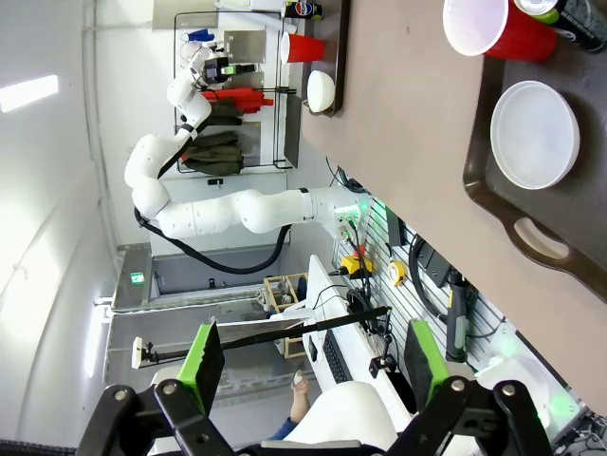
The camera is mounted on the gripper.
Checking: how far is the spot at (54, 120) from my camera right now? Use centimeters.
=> 251.6 cm
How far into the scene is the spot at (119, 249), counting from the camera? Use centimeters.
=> 441.9 cm
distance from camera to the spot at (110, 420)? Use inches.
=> 3.1 in
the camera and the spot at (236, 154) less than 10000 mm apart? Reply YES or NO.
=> YES
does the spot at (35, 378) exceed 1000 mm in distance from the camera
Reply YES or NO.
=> YES
